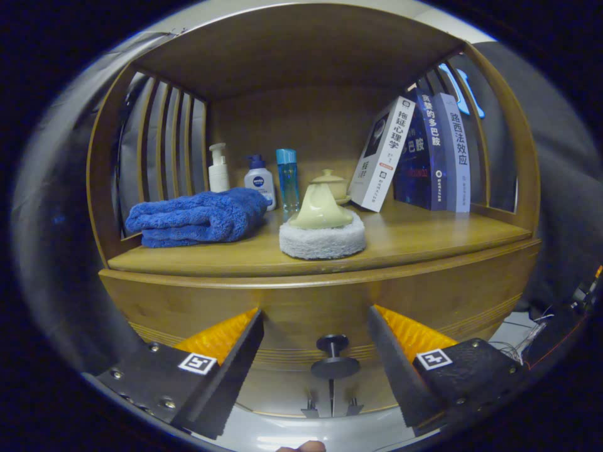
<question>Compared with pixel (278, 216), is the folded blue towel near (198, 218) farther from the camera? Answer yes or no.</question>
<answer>No.</answer>
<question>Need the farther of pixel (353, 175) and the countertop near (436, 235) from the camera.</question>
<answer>Pixel (353, 175) is the farther one.</answer>
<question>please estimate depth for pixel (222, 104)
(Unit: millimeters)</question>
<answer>Somewhere near 432 millimeters.</answer>
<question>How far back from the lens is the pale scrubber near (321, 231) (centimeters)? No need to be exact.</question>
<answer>Estimated at 16 centimeters.</answer>
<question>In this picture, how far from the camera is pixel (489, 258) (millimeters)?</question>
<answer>Estimated at 125 millimeters.</answer>
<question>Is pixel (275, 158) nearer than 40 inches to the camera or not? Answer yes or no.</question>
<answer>Yes.</answer>
